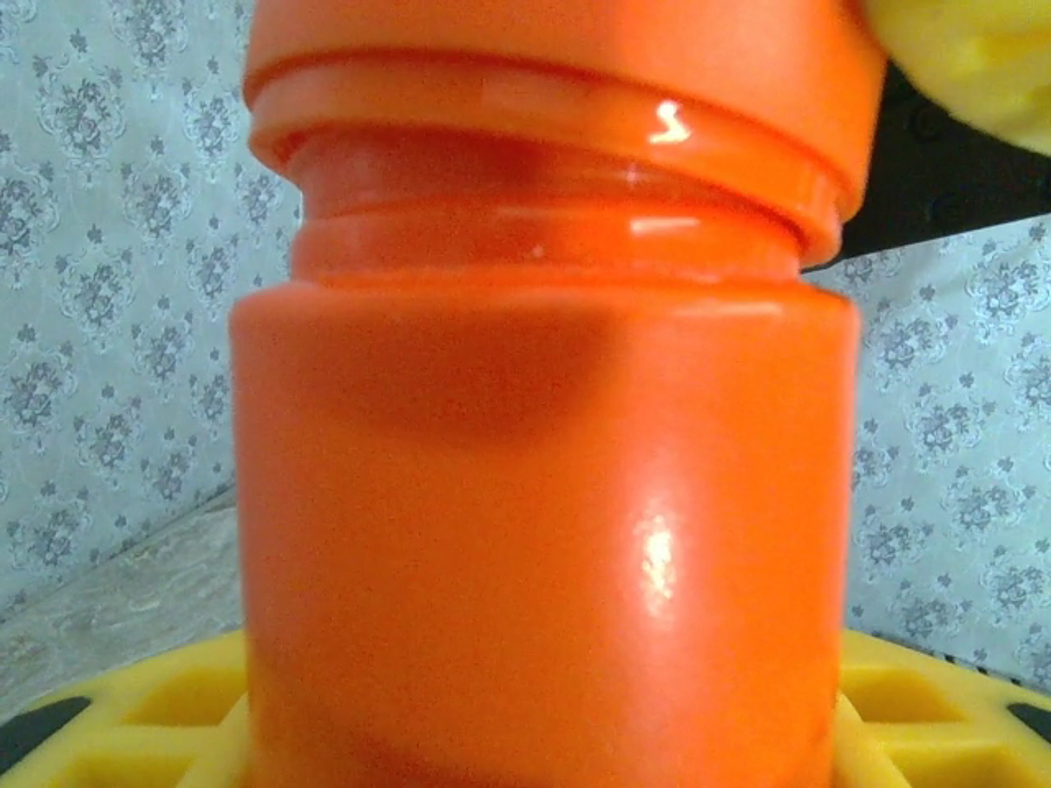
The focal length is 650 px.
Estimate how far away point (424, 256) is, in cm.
4.5
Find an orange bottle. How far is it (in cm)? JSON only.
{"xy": [546, 376], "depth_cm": 4.2}
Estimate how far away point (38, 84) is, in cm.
41.7
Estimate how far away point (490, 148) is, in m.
0.043
